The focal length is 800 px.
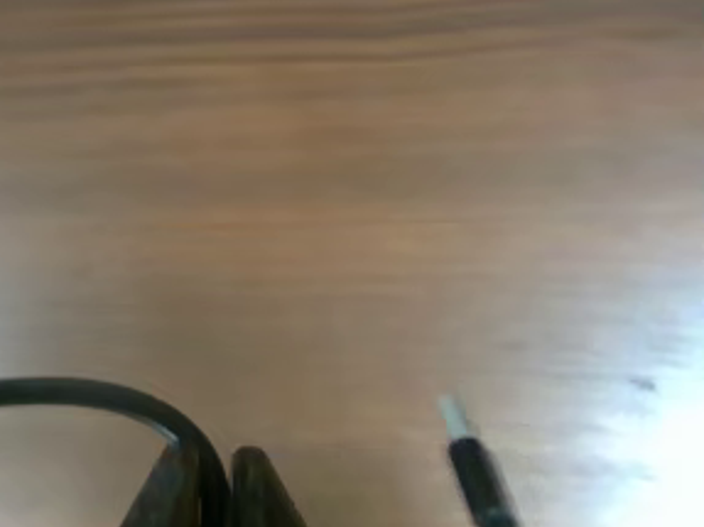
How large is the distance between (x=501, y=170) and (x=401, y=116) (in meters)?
0.05

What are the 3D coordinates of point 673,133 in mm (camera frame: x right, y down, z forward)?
(128, -54, 343)

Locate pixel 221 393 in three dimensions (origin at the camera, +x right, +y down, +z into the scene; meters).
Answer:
(-0.066, 0.064, 0.397)

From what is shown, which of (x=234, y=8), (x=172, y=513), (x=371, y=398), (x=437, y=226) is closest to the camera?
(x=172, y=513)

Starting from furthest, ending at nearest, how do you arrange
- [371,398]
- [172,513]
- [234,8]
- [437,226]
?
1. [371,398]
2. [437,226]
3. [234,8]
4. [172,513]

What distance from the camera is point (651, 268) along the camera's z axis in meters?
0.36

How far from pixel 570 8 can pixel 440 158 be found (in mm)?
79

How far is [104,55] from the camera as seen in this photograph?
35.0 centimetres

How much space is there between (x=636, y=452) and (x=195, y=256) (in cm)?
21.8

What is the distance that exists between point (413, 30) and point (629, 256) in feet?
0.43

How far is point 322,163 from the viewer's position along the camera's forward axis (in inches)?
14.10

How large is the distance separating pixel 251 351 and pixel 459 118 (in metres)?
0.15

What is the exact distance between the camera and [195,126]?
1.172ft

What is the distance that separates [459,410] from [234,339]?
0.11 metres

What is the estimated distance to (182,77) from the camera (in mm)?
351

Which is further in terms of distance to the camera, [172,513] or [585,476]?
[585,476]

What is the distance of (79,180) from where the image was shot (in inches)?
14.55

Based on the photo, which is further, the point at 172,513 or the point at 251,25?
the point at 251,25

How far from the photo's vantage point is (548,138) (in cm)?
34.7

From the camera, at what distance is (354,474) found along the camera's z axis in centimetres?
40.4

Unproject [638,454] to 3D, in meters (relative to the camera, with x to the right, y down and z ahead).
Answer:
(0.125, 0.084, 0.388)

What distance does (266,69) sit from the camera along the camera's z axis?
1.138 ft
